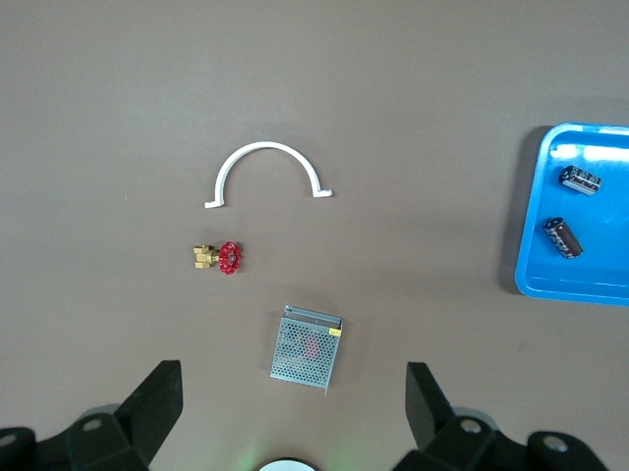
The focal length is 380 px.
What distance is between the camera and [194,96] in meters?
0.589

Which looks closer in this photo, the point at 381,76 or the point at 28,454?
the point at 28,454

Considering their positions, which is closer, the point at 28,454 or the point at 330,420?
the point at 28,454

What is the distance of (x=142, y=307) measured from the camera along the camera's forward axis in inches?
26.15

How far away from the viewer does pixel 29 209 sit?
641mm

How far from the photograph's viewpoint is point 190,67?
0.581 m

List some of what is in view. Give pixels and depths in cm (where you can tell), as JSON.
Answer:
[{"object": "red-handled brass valve", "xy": [220, 258], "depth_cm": 60.1}, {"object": "white curved clip", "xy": [267, 145], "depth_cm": 58.2}, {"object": "metal mesh power supply", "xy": [309, 347]}]

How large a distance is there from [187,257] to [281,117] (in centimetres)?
28.0

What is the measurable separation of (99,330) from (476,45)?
2.546 feet

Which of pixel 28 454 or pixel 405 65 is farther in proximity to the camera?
pixel 405 65

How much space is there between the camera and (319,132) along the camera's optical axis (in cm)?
58.9

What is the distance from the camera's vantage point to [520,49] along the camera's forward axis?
0.548m

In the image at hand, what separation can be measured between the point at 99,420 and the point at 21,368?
793mm

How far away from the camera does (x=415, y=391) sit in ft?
0.445

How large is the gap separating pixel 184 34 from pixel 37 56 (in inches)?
9.35

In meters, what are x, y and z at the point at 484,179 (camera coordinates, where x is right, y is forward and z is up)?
(0.258, 0.588, 0.094)

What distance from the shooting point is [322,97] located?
0.578 meters

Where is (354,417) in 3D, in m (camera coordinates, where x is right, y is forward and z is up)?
(0.066, 0.682, -0.320)
